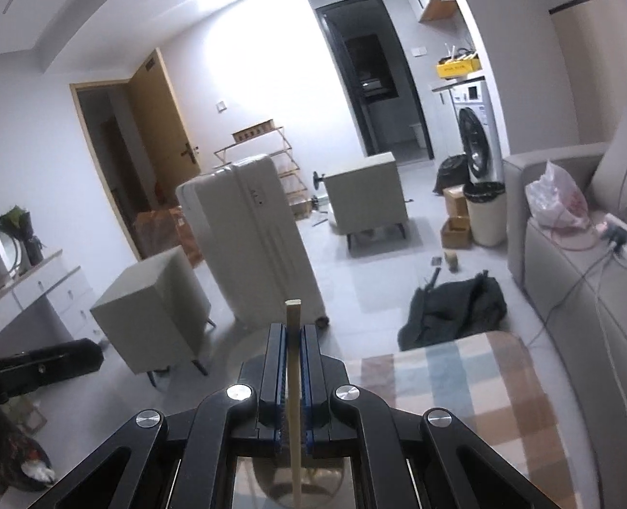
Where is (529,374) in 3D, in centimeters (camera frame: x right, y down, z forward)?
(36.8, 19.9, 37.3)

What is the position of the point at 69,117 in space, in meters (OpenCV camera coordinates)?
(-2.092, -1.216, 1.723)

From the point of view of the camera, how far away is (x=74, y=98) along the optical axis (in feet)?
5.75

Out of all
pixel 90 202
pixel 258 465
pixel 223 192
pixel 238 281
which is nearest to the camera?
pixel 258 465

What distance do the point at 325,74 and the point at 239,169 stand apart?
2019 millimetres

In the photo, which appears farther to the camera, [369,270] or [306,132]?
[306,132]

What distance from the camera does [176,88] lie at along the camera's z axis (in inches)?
99.05

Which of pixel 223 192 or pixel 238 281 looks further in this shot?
pixel 238 281

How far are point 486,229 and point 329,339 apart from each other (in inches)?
36.70

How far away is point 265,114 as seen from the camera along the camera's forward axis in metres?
2.56

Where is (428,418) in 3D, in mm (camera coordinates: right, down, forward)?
(32, 44, 67)

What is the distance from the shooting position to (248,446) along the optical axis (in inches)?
2.59

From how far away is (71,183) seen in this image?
1.75 metres

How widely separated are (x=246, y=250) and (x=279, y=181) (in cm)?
25.5

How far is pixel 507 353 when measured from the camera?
1.423ft

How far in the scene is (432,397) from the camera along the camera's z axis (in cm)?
42.2

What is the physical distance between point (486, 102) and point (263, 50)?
204.3cm

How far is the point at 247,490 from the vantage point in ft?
1.14

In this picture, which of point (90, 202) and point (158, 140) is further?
point (158, 140)

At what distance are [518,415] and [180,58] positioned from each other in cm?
347.9

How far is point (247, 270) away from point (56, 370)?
2.907 feet

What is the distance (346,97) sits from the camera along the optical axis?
2415mm

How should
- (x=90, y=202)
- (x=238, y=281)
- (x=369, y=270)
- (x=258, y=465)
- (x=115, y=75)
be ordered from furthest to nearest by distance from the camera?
1. (x=115, y=75)
2. (x=90, y=202)
3. (x=369, y=270)
4. (x=238, y=281)
5. (x=258, y=465)
